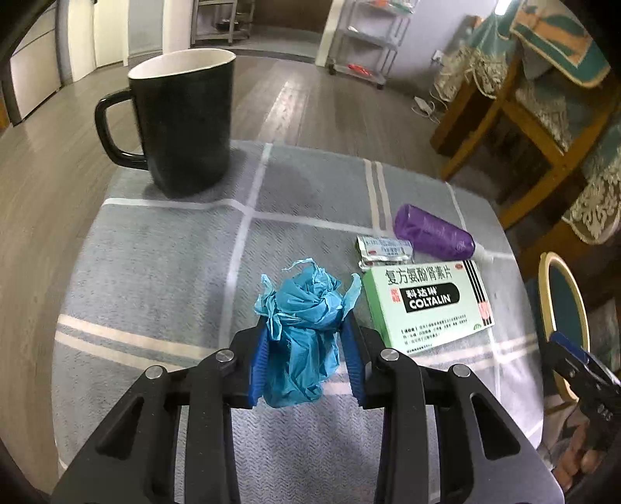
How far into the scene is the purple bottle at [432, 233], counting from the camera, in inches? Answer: 7.8 inches
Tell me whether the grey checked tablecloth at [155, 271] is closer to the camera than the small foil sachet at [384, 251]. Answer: yep
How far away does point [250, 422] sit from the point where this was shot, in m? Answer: 0.114 metres
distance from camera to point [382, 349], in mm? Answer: 83 millimetres
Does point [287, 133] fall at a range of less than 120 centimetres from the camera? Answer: yep
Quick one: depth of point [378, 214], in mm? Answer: 226 millimetres
